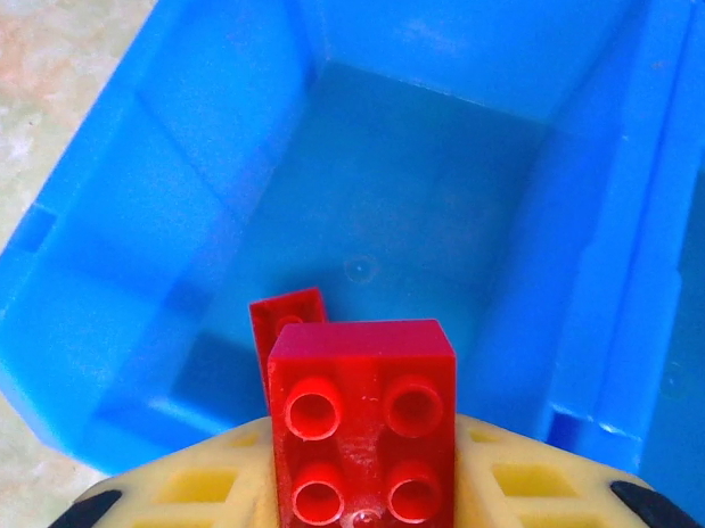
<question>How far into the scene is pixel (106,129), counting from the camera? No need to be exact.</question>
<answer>about 0.12 m</answer>
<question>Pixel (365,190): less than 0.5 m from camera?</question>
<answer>yes</answer>
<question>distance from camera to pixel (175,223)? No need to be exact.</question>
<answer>about 0.17 m</answer>
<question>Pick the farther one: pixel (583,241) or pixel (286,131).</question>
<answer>pixel (286,131)</answer>
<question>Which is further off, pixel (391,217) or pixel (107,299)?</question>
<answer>pixel (391,217)</answer>
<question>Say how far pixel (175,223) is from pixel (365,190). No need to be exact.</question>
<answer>about 0.10 m</answer>
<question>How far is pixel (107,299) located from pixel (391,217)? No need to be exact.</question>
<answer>about 0.14 m</answer>
